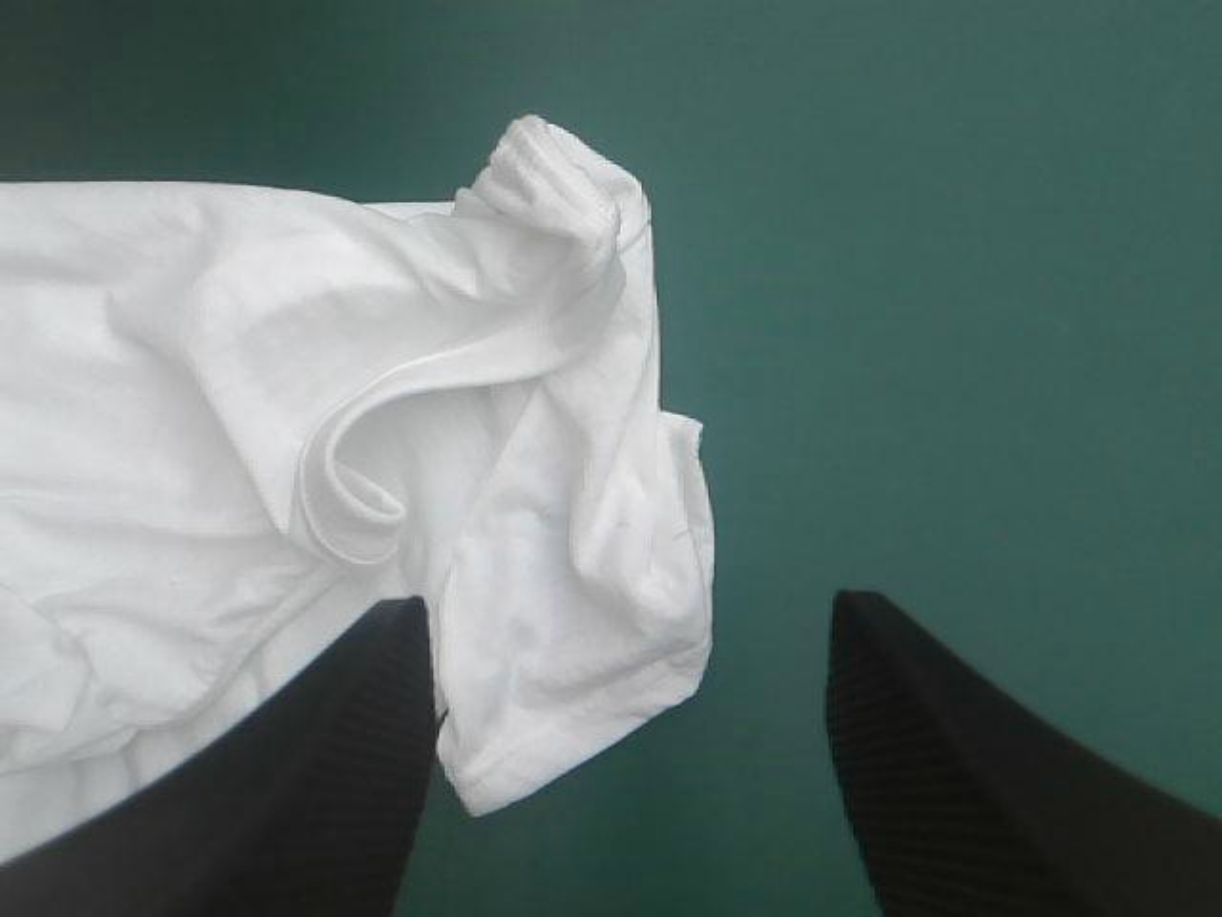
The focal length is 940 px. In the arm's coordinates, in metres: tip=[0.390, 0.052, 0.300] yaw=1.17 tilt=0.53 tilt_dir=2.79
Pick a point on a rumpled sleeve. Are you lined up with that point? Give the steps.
Rumpled sleeve: at (571, 574)
Spot straight below the gripper: (625, 608)
Gap right in the image ≈ -0.019 m
Gap up in the image ≈ 0.011 m
Image right, in the arm's axes = (cos(yaw), sin(yaw)) = (cos(1.17), sin(1.17)) = (0.390, 0.921)
Image up, in the arm's axes = (-sin(yaw), cos(yaw)) = (-0.921, 0.390)
Move = gap right · image right + gap up · image up = -0.019 · (0.390, 0.921) + 0.011 · (-0.921, 0.390) = (-0.018, -0.013) m
Goal = tip + move = (0.390, 0.052) + (-0.018, -0.013) = (0.372, 0.039) m
Distance to move = √((-0.018)² + (-0.013)²) = 0.022 m
Lined up (within 0.02 m)? 0.022 ≥ 0.02, so no
